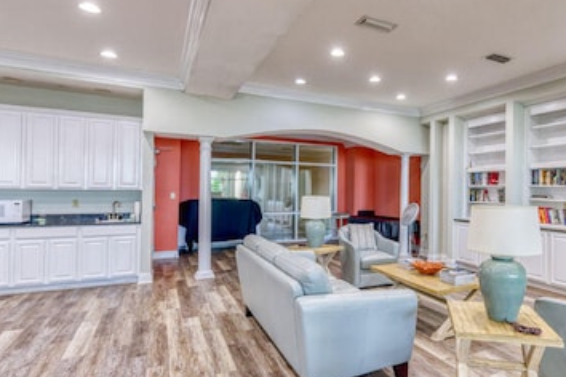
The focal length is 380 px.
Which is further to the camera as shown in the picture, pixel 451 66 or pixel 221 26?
pixel 451 66

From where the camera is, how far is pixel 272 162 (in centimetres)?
911

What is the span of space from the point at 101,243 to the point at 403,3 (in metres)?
4.66

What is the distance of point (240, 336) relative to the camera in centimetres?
352

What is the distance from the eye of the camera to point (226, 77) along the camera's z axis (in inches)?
178

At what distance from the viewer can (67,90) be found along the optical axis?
5854 millimetres

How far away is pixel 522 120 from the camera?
4830 mm

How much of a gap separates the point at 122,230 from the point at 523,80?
5699mm

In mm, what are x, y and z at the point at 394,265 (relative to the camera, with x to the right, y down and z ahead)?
(1258, 856, 3997)

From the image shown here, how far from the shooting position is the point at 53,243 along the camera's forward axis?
17.4ft

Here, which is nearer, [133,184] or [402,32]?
[402,32]

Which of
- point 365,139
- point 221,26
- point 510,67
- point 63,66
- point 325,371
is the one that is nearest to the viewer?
point 325,371

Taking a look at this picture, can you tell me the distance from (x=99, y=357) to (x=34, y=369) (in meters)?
0.39

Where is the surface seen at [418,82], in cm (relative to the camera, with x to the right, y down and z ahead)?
(193, -150, 503)

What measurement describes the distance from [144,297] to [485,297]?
4.02m

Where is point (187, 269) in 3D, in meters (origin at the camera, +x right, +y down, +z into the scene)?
(-1.43, 1.31, 6.51)

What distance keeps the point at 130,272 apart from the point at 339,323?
399 cm

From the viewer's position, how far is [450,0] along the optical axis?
2.81 metres

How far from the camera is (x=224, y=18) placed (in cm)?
299

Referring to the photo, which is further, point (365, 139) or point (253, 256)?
point (365, 139)

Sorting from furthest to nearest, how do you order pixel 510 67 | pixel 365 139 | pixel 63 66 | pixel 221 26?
pixel 365 139 > pixel 63 66 > pixel 510 67 > pixel 221 26

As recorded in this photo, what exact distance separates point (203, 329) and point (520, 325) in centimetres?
278

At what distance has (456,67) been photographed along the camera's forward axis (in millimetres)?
4360
